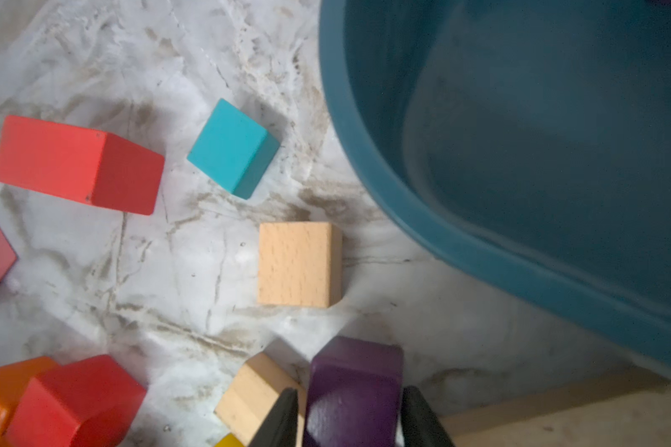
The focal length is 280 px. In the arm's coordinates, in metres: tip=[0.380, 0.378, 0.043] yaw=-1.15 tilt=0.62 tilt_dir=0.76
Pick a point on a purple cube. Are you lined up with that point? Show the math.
Purple cube: pixel (357, 370)
Spot straight below the gripper: (352, 403)
Offset right in the picture: about 0.003 m
Offset up in the picture: about 0.013 m
Picture right, in the arm's axes = (cos(yaw), sin(yaw)) = (cos(-1.15), sin(-1.15)) = (0.408, -0.913)
Picture up, in the arm's axes = (-sin(yaw), cos(yaw)) = (0.913, 0.408)
Move = offset right * picture right + offset up * picture up = 0.003 * (0.408, -0.913) + 0.013 * (0.913, 0.408) = (0.013, 0.003) m
New position = tip + move = (0.380, 0.378) + (0.013, 0.003) = (0.393, 0.381) m
Length of the move = sqrt(0.013^2 + 0.003^2) = 0.013 m
Lined up (within 0.02 m)? 0.013 < 0.02, so yes
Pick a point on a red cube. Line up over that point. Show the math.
Red cube: pixel (81, 402)
Spot straight below the gripper: (352, 403)
Offset right in the picture: about -0.113 m
Offset up in the picture: about -0.008 m
Picture right, in the arm's axes = (cos(yaw), sin(yaw)) = (cos(-1.15), sin(-1.15)) = (0.408, -0.913)
Picture up, in the arm's axes = (-sin(yaw), cos(yaw)) = (0.913, 0.408)
Move = offset right * picture right + offset up * picture up = -0.113 * (0.408, -0.913) + (-0.008) * (0.913, 0.408) = (-0.053, 0.100) m
New position = tip + move = (0.380, 0.378) + (-0.053, 0.100) = (0.327, 0.478) m
Length of the move = sqrt((-0.053)^2 + 0.100^2) = 0.113 m
Lined up before the move (within 0.02 m)? 0.113 >= 0.02, so no
